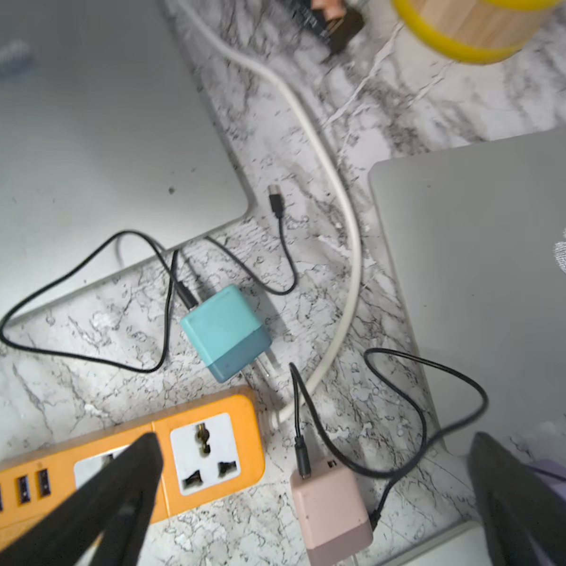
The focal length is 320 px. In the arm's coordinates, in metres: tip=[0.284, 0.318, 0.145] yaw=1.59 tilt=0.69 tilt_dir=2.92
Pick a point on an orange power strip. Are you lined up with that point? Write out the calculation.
Orange power strip: pixel (23, 494)
Going straight down, the gripper lands at: (284, 394)
Gap right in the picture ≈ -0.135 m
Gap up in the picture ≈ -0.040 m
Picture right, in the arm's axes = (cos(yaw), sin(yaw)) = (cos(1.59), sin(1.59)) = (-0.019, 1.000)
Picture up, in the arm's axes = (-sin(yaw), cos(yaw)) = (-1.000, -0.019)
Move = gap right * picture right + gap up * picture up = -0.135 * (-0.019, 1.000) + (-0.040) * (-1.000, -0.019) = (0.043, -0.134) m
New position = tip + move = (0.284, 0.318) + (0.043, -0.134) = (0.327, 0.184) m
Distance to move = sqrt(0.043^2 + (-0.134)^2) = 0.141 m
Lined up (within 0.02 m)? 0.141 >= 0.02, so no
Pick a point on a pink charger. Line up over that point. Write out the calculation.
Pink charger: pixel (329, 510)
Going straight down, the gripper lands at: (284, 394)
Gap right in the picture ≈ 0.028 m
Gap up in the picture ≈ -0.061 m
Picture right, in the arm's axes = (cos(yaw), sin(yaw)) = (cos(1.59), sin(1.59)) = (-0.019, 1.000)
Picture up, in the arm's axes = (-sin(yaw), cos(yaw)) = (-1.000, -0.019)
Move = gap right * picture right + gap up * picture up = 0.028 * (-0.019, 1.000) + (-0.061) * (-1.000, -0.019) = (0.060, 0.029) m
New position = tip + move = (0.284, 0.318) + (0.060, 0.029) = (0.344, 0.347) m
Distance to move = sqrt(0.060^2 + 0.029^2) = 0.067 m
Lined up already (within 0.02 m)? 0.067 >= 0.02, so no
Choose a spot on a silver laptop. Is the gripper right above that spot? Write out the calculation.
Silver laptop: pixel (46, 170)
Going straight down, the gripper lands at: (284, 394)
Gap right in the picture ≈ -0.159 m
Gap up in the picture ≈ 0.134 m
Picture right, in the arm's axes = (cos(yaw), sin(yaw)) = (cos(1.59), sin(1.59)) = (-0.019, 1.000)
Picture up, in the arm's axes = (-sin(yaw), cos(yaw)) = (-1.000, -0.019)
Move = gap right * picture right + gap up * picture up = -0.159 * (-0.019, 1.000) + 0.134 * (-1.000, -0.019) = (-0.131, -0.162) m
New position = tip + move = (0.284, 0.318) + (-0.131, -0.162) = (0.153, 0.156) m
Distance to move = sqrt((-0.131)^2 + (-0.162)^2) = 0.208 m
Lined up (within 0.02 m)? 0.208 >= 0.02, so no
